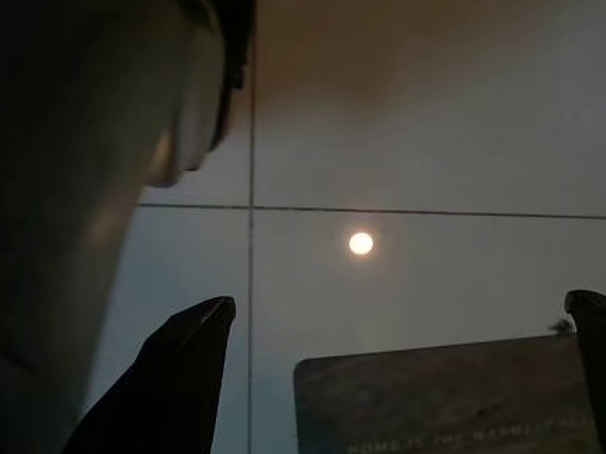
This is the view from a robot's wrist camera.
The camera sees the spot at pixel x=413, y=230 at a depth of 65.4 cm.
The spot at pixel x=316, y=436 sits 76.3 cm from the camera.
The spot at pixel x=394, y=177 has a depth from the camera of 62.3 cm.
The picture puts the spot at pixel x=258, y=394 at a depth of 72.9 cm.
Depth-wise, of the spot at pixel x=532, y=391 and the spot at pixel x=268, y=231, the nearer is the spot at pixel x=268, y=231.
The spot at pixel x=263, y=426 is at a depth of 74.9 cm.
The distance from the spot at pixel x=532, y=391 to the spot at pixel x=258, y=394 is 37.3 cm.
